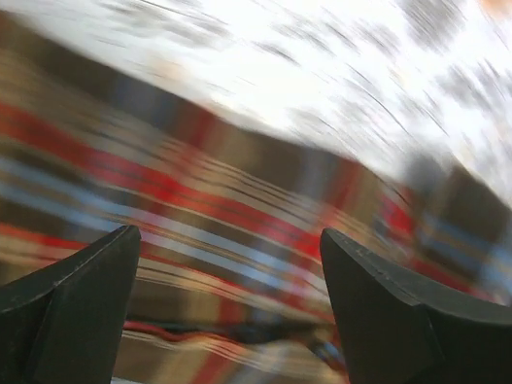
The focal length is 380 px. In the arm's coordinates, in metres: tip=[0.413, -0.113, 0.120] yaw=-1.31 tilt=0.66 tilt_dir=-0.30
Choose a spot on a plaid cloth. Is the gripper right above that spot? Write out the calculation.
Plaid cloth: at (55, 150)
Spot straight below the gripper: (173, 174)
Error right in the image ≈ -0.063 m
Error up in the image ≈ 0.020 m
Image right, in the arm's axes = (cos(yaw), sin(yaw)) = (cos(-1.31), sin(-1.31)) = (0.258, -0.966)
Image up, in the arm's axes = (-sin(yaw), cos(yaw)) = (0.966, 0.258)
Move = error right * image right + error up * image up = -0.063 * (0.258, -0.966) + 0.020 * (0.966, 0.258) = (0.003, 0.066) m
Target = tip + move = (0.413, -0.113) + (0.003, 0.066) = (0.416, -0.047) m
Length of the move = sqrt(0.003^2 + 0.066^2) = 0.066 m
Lined up (within 0.02 m)? 0.066 >= 0.02, so no
